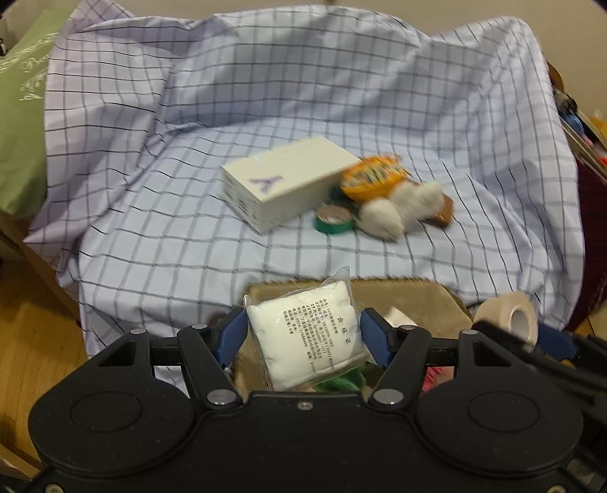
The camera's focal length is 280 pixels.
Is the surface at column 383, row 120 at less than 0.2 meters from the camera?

no

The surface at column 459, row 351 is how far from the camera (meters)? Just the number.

0.078

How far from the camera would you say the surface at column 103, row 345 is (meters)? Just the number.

0.281

